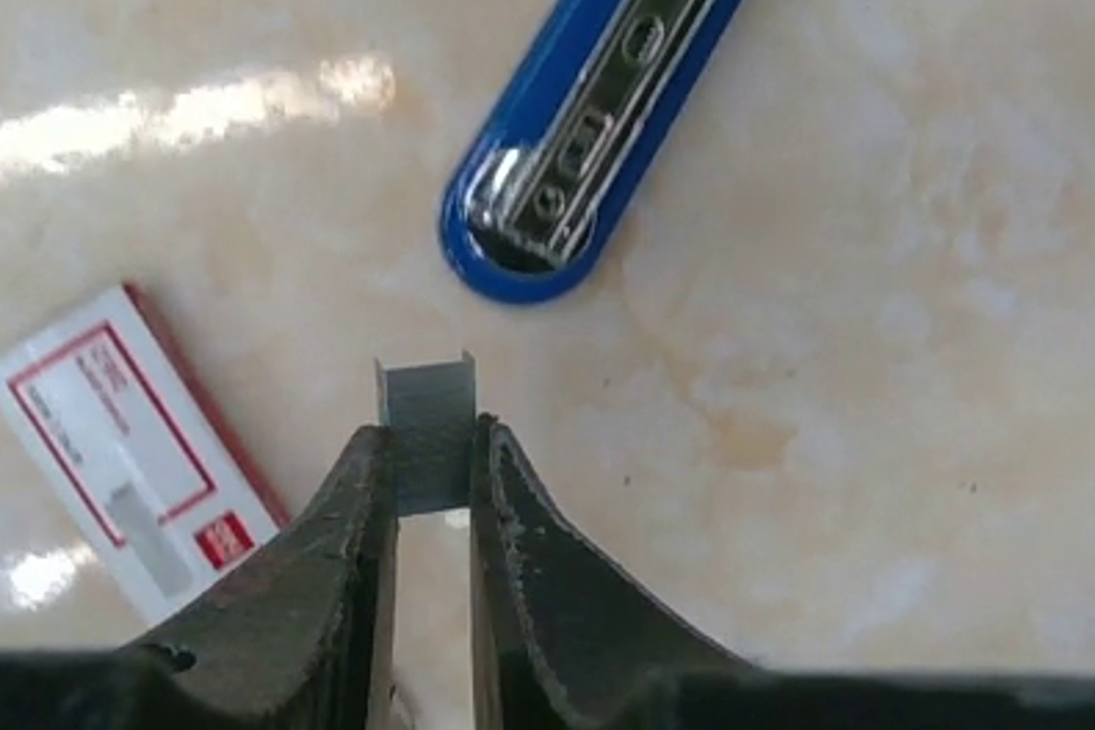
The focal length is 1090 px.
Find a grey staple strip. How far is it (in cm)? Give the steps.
Position in the image: (427, 402)
Edges: (425, 365), (434, 509)
Size in pixels = sqrt((434 - 425)^2 + (509 - 365)^2) = 144 px
True size: about 2.0 cm
Depth = focal length * true size / size in pixels = 1090 * 2.0 / 144 = 15.1 cm
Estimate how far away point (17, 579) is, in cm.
24.7
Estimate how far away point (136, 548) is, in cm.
23.0
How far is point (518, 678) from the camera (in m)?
0.07
